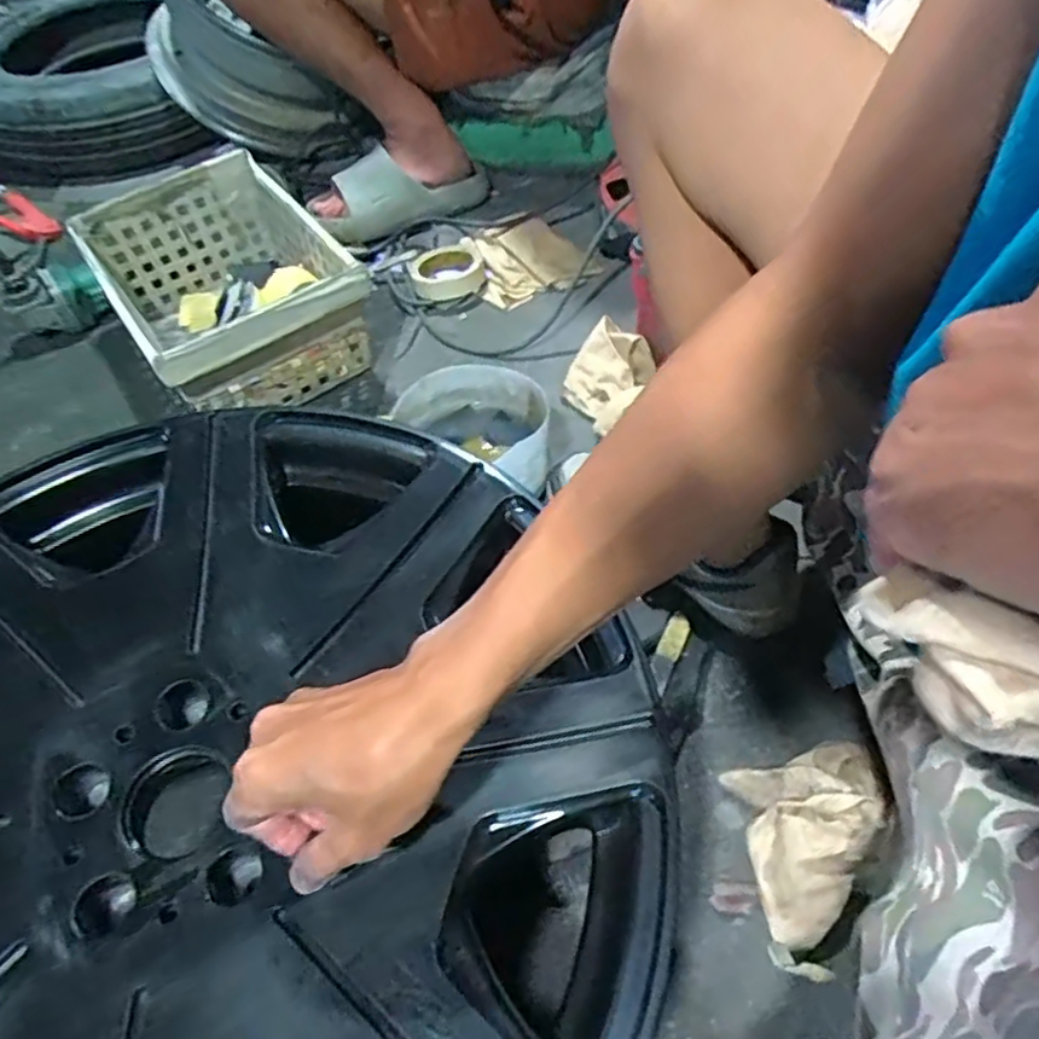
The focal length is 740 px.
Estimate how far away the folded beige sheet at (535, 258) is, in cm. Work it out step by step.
Endpoints: (483, 300), (595, 259)
True size ~ 15.9 cm
Size in pixels = sqrt((595 - 483)**2 + (300 - 259)**2) = 119 px
Depth = focal length * true size / size in pixels = 740 * 15.9 / 119 = 98.9 cm
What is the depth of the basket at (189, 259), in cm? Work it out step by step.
Endpoints: (173, 173), (308, 403)
True size ~ 31.4 cm
Size in pixels = sqrt((308 - 173)**2 + (403 - 173)**2) = 267 px
Depth = focal length * true size / size in pixels = 740 * 31.4 / 267 = 87.0 cm
